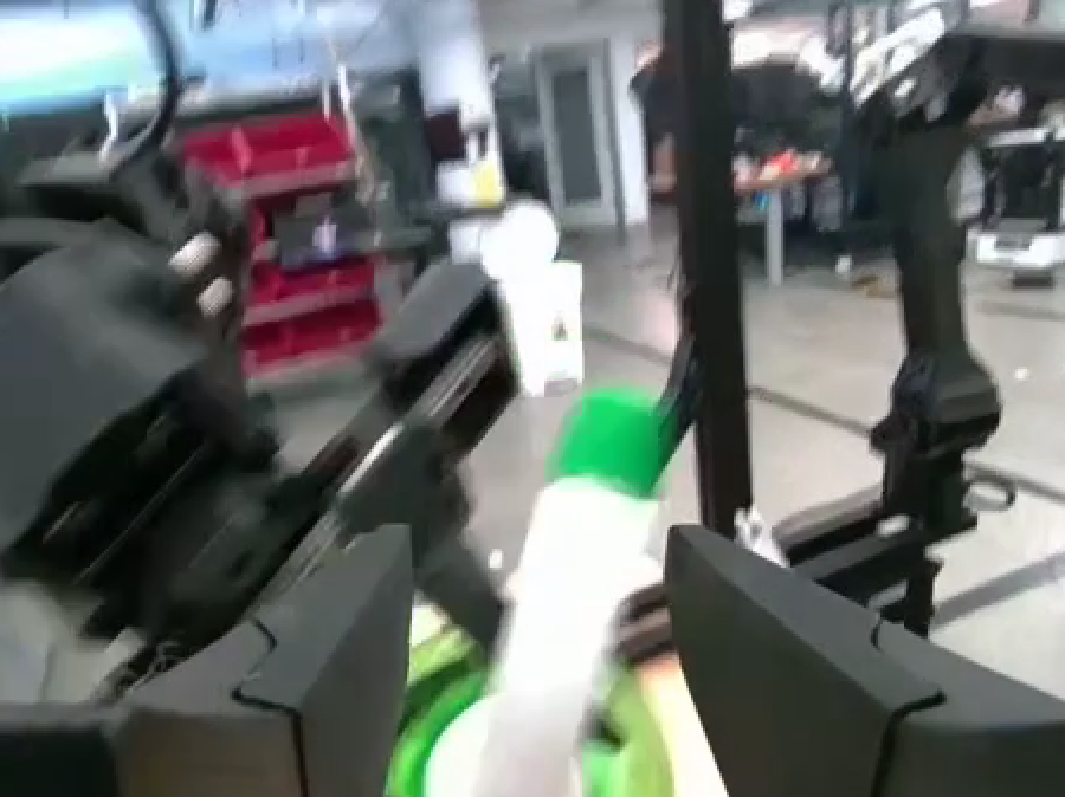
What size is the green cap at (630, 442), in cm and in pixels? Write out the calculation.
True size ≈ 1.5 cm
Edges: (565, 429), (671, 451)
Size in pixels = √((671 - 565)² + (451 - 429)²) = 108 px
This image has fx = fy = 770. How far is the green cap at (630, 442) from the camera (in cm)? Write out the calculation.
Depth = focal length · true size / size in pixels = 770 · 1.5 / 108 = 10.7 cm
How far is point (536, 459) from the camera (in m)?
3.312
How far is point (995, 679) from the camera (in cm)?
6.2
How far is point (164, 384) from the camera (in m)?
0.129
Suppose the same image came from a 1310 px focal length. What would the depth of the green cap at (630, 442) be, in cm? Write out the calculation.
Depth = focal length · true size / size in pixels = 1310 · 1.5 / 108 = 18.2 cm
